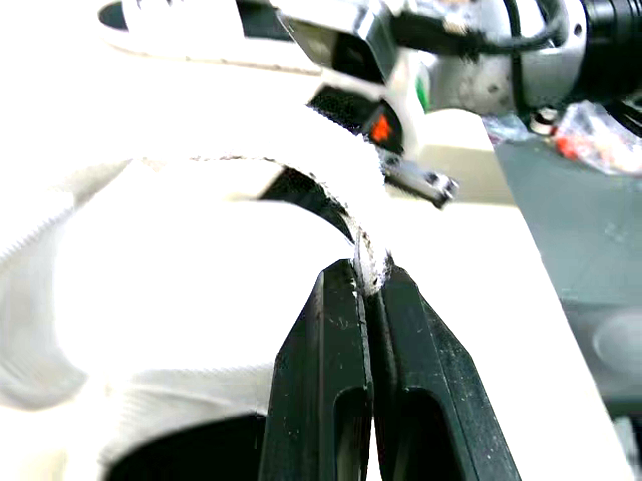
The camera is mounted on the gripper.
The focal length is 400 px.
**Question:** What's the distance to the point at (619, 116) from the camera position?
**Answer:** Measured from the camera, the point at (619, 116) is 0.264 m away.

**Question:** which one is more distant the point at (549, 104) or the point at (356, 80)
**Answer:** Of the point at (549, 104) and the point at (356, 80), the one farther from the camera is the point at (549, 104).

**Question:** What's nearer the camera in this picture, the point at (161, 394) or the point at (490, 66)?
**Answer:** The nearer to the camera, of the point at (161, 394) and the point at (490, 66), is the point at (161, 394).

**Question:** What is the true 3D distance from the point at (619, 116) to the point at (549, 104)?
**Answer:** The direct distance between the point at (619, 116) and the point at (549, 104) works out to 0.074 m.

